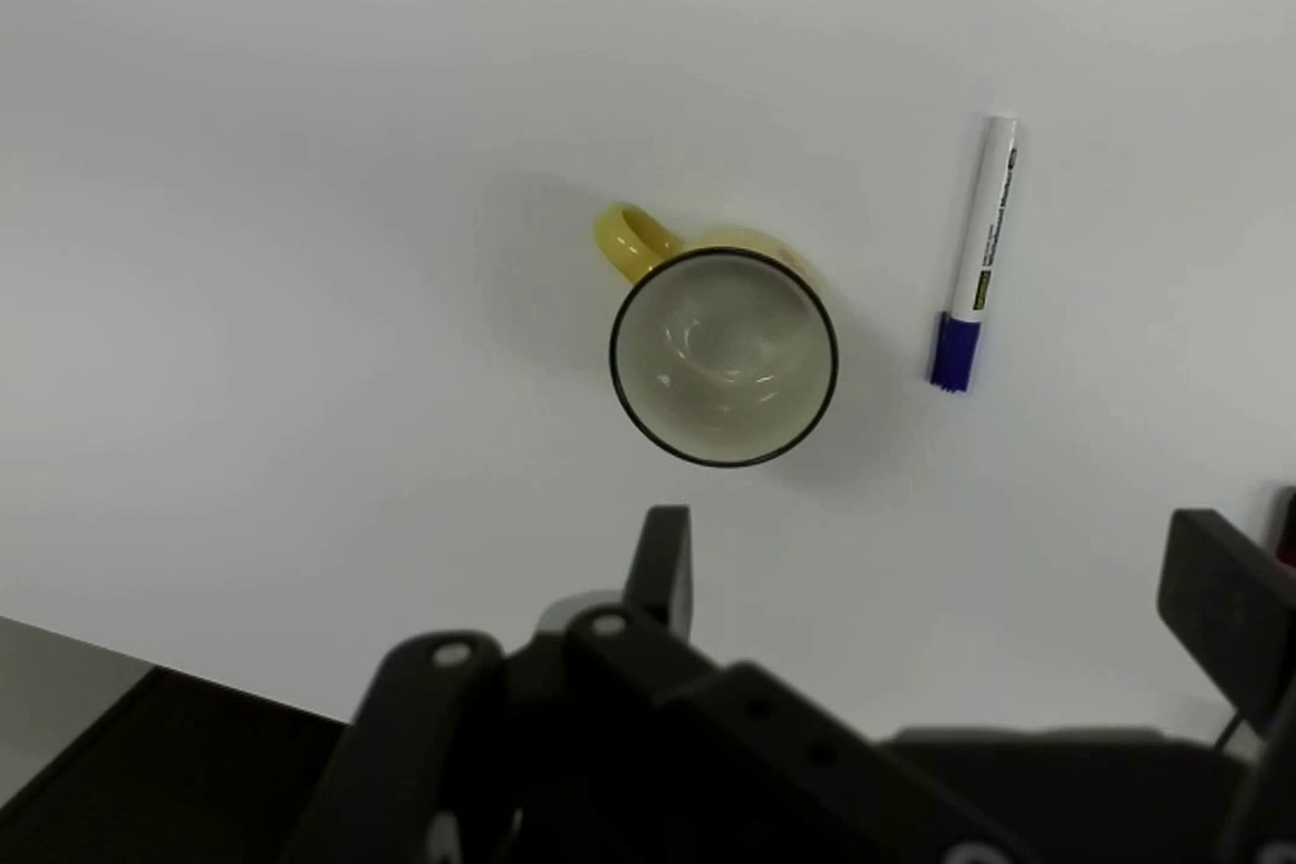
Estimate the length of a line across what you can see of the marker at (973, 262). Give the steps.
Real size ≈ 13.1 cm
Edge pixels: (945, 390), (1006, 117)
Size in the image = √((1006 − 945)² + (390 − 117)²) = 280 px
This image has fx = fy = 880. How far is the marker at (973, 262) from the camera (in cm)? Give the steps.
Depth = focal length × real size / size in the image = 880 × 13.1 / 280 = 41.2 cm
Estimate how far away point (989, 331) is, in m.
0.446
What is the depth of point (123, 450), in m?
0.498
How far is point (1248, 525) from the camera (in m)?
0.483
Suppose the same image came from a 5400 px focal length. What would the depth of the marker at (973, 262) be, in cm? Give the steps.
Depth = focal length × real size / size in the image = 5400 × 13.1 / 280 = 252.6 cm
